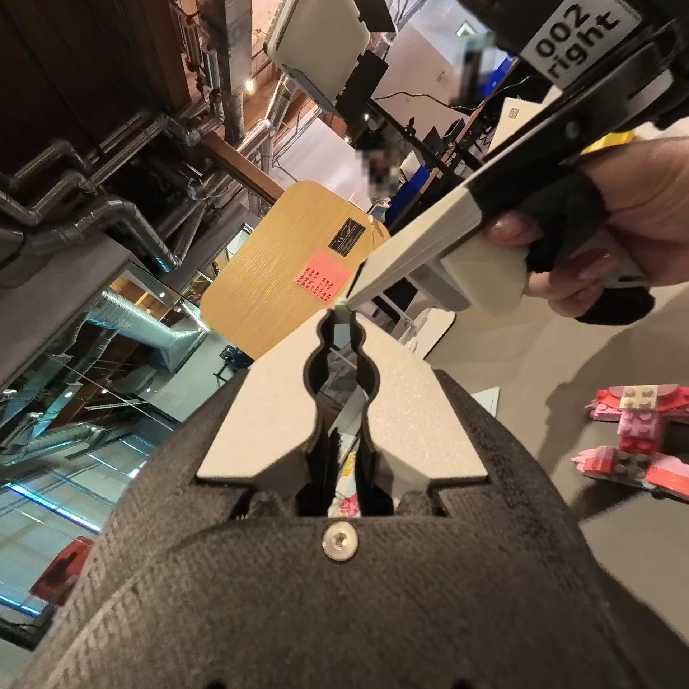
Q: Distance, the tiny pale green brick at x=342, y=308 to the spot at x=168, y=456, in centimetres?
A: 9.0
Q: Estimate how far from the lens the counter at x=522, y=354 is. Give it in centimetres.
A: 29.7
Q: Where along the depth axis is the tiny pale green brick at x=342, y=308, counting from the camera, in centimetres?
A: 13.5
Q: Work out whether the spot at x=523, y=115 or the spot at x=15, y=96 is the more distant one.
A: spot at x=15, y=96
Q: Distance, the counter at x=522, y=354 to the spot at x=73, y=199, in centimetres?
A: 337.2
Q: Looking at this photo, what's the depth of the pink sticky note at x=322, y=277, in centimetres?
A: 53.0
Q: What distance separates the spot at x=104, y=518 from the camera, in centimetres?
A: 448.4
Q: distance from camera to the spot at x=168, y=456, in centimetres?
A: 6.8
